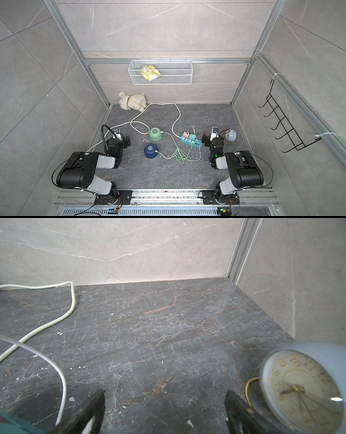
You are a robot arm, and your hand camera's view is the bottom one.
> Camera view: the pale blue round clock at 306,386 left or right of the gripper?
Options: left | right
right
